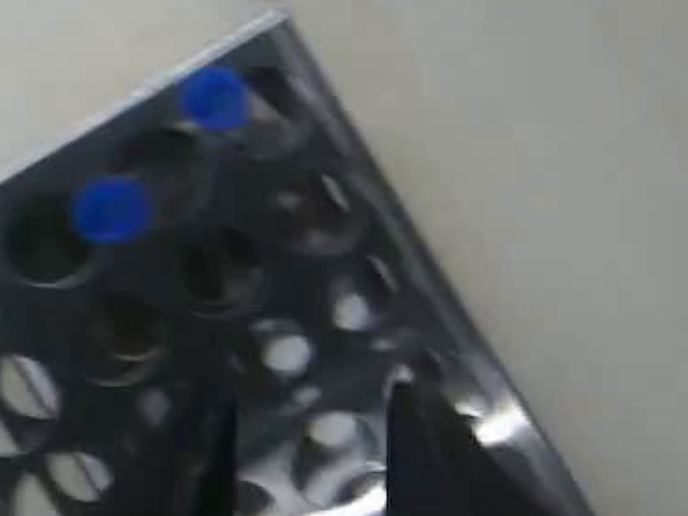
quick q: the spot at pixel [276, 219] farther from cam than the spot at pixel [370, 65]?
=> no
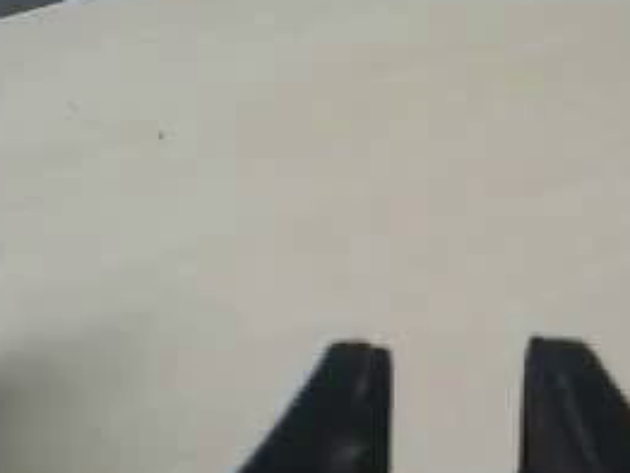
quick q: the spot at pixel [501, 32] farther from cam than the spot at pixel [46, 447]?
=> yes
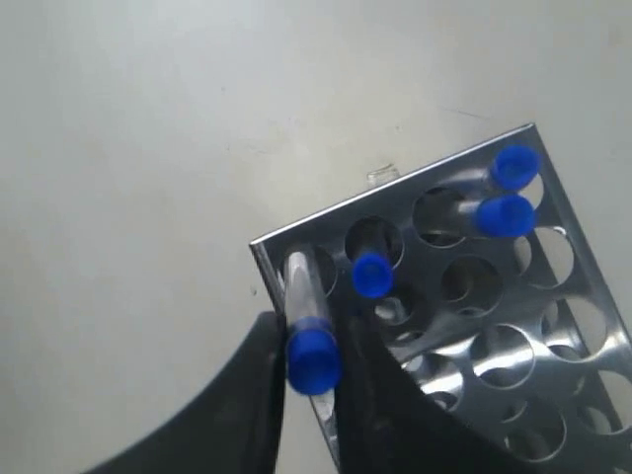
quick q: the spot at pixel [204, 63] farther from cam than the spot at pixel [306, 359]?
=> yes
